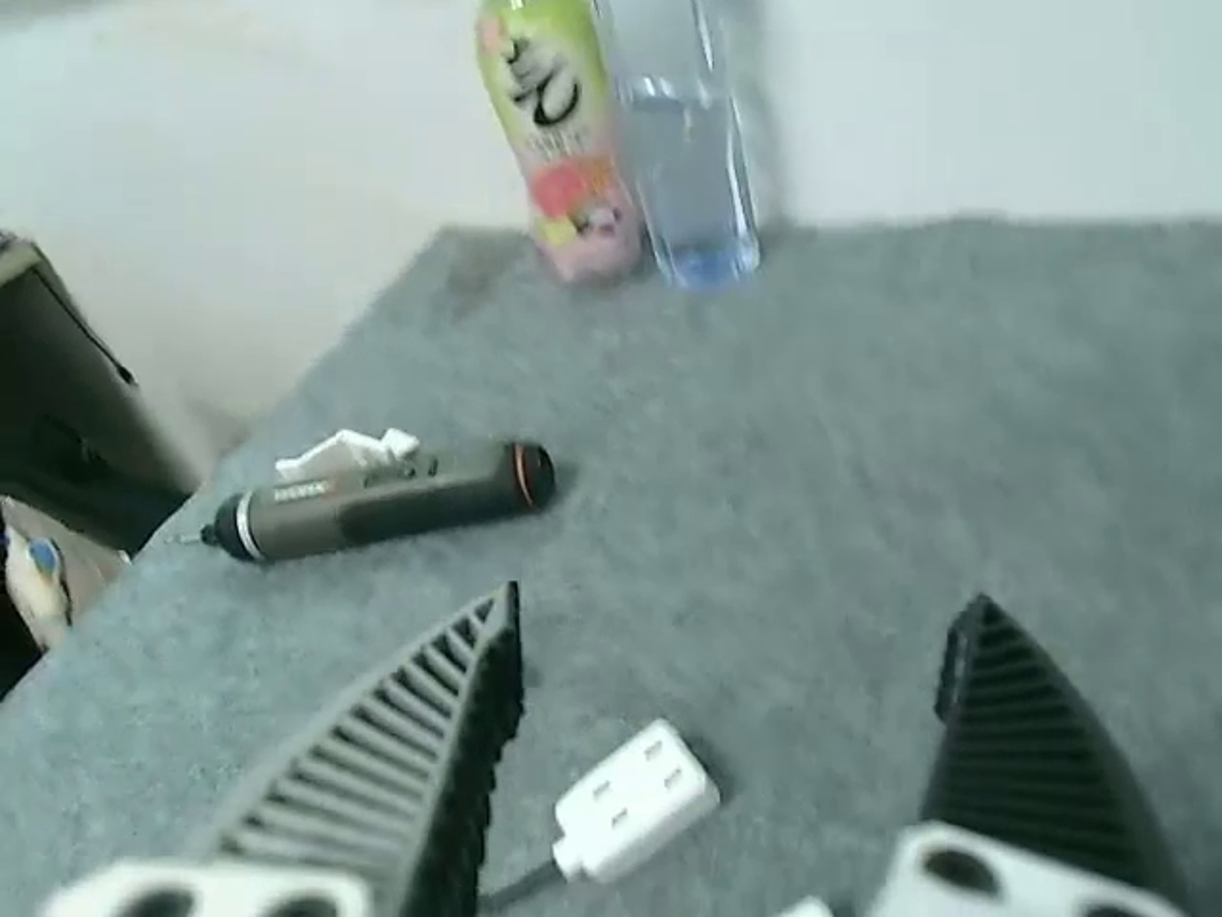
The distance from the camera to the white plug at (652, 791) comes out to 28 centimeters.
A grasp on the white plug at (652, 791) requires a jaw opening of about 3 centimeters.
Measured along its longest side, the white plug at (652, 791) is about 6 centimeters.
